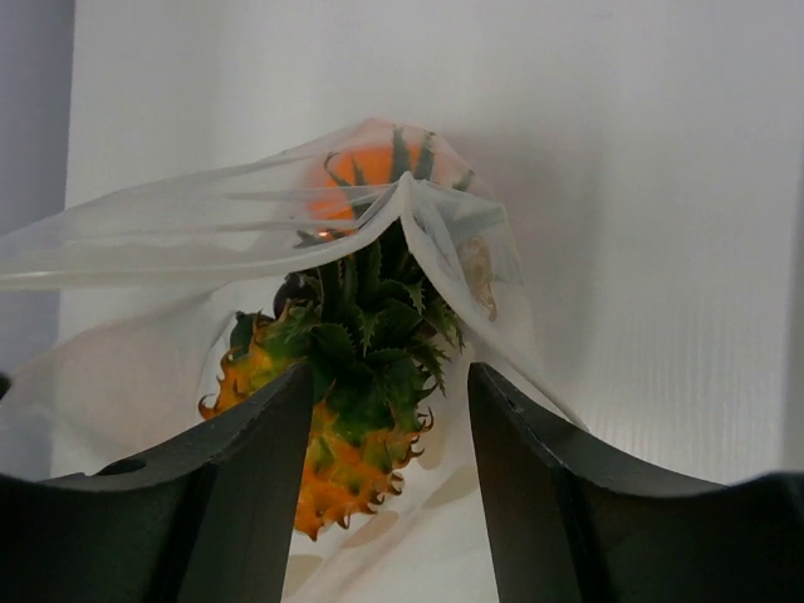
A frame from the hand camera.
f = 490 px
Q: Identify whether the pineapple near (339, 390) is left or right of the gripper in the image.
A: Left
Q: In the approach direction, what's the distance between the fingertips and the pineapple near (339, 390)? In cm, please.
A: Around 2.4 cm
